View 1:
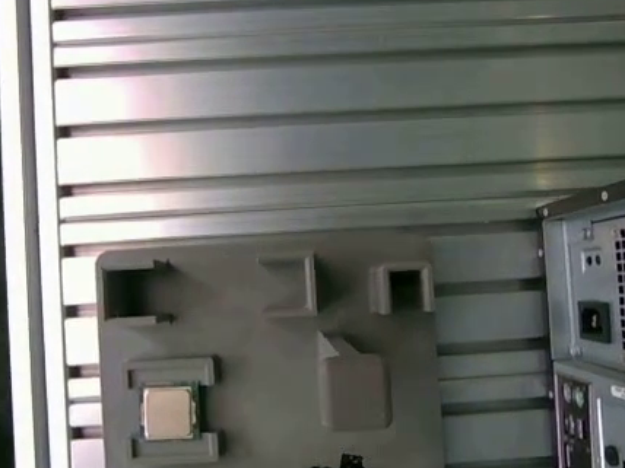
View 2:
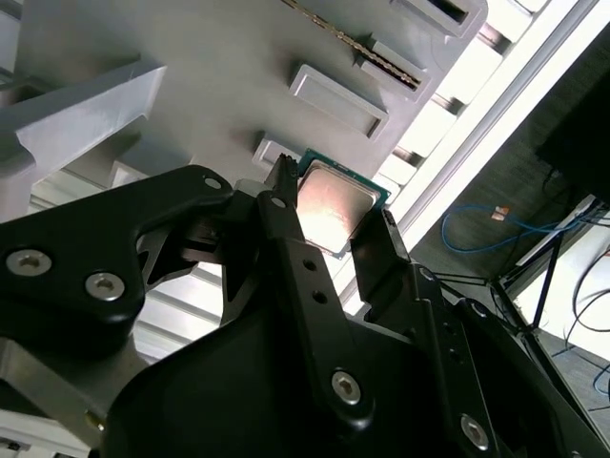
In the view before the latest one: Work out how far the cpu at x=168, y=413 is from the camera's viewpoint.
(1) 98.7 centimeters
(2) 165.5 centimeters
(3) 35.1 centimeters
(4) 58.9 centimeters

3

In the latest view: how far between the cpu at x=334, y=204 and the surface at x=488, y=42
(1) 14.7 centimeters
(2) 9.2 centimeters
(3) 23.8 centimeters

1

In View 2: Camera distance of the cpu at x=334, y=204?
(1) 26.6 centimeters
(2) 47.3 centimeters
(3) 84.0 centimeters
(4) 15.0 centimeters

4

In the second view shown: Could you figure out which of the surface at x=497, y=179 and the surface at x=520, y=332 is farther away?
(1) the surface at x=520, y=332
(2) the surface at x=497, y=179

2

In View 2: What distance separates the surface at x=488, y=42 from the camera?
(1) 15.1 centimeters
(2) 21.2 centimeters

2

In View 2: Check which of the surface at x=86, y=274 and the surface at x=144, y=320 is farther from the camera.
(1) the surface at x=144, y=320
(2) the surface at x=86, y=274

1

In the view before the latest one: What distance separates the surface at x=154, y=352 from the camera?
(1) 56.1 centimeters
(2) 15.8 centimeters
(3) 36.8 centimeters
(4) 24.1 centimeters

3

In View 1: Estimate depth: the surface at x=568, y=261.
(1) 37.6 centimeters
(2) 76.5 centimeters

1

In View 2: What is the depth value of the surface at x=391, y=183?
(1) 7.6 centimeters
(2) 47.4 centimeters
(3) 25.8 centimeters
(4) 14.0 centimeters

3

